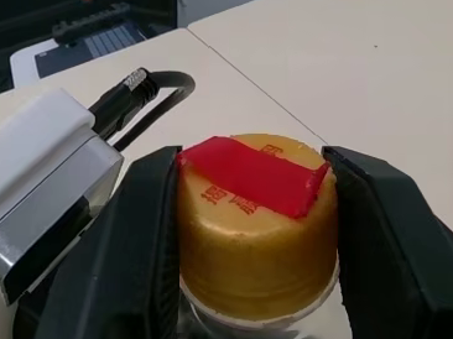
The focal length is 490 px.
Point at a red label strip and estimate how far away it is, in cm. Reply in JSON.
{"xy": [263, 177], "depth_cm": 8.5}
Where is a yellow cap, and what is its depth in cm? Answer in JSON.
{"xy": [256, 264], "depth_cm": 7.7}
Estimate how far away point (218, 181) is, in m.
0.085
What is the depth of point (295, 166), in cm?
8.6
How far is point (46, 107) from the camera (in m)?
0.118
